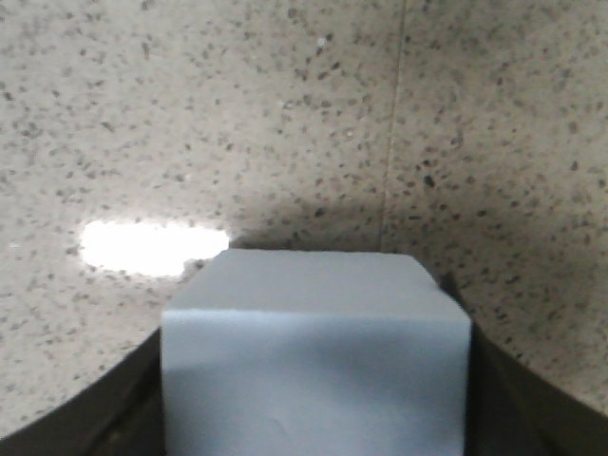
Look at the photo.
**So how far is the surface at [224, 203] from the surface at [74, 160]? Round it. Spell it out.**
Five centimetres

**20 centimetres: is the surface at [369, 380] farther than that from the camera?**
No

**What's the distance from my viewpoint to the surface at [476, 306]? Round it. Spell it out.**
Fifteen centimetres

